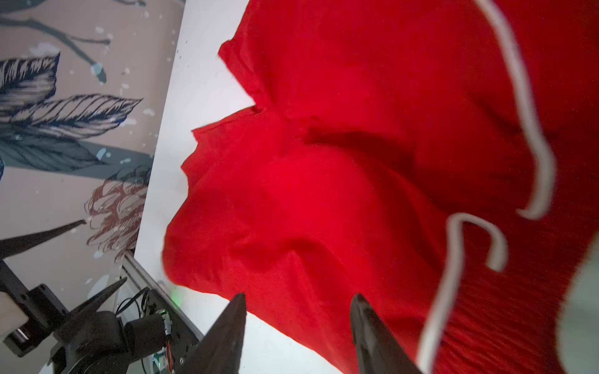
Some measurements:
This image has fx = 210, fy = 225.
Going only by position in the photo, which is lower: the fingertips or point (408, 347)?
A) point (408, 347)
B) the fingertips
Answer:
A
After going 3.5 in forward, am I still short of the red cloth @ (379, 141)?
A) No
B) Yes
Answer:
B
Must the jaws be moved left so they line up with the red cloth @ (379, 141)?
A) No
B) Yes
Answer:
A
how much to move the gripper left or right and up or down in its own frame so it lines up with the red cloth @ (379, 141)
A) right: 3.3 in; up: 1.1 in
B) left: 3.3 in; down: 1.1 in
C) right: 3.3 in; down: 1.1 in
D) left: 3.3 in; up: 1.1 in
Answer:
A
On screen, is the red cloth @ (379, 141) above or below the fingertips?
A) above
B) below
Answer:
A
